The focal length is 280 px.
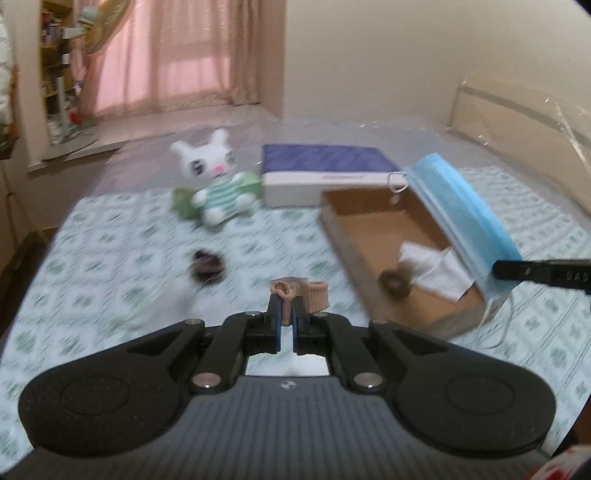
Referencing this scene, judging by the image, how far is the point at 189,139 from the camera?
102.4 centimetres

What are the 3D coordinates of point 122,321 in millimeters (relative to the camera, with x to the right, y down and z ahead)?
(-234, 123, 325)

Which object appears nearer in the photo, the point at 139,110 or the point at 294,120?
the point at 294,120

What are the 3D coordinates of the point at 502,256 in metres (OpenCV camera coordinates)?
(0.199, 0.021, 0.198)

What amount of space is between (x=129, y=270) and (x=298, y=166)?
43.4 centimetres

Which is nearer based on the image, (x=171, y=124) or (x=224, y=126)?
(x=224, y=126)

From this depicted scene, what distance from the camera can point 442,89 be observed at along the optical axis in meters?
1.437

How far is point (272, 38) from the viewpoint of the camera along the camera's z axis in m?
1.267

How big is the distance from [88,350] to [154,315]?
0.114 metres

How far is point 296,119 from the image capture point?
4.401 ft

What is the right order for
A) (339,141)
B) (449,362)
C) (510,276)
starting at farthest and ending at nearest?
(339,141) → (510,276) → (449,362)

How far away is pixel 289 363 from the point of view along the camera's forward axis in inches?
11.93

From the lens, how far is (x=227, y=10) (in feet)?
4.759

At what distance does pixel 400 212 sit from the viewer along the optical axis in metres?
0.596

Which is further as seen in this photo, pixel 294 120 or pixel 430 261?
pixel 294 120

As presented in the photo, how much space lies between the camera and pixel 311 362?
30.1 cm

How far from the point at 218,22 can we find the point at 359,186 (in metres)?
1.798

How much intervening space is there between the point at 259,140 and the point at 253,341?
982 mm

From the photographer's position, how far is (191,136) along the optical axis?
1.051m

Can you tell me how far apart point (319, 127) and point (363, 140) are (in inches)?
9.20

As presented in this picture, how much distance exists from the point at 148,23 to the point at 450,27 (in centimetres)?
205.3

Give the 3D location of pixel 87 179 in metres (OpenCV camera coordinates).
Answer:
(-1.068, -0.289, 1.160)

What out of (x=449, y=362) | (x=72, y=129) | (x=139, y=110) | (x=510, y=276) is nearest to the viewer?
(x=449, y=362)
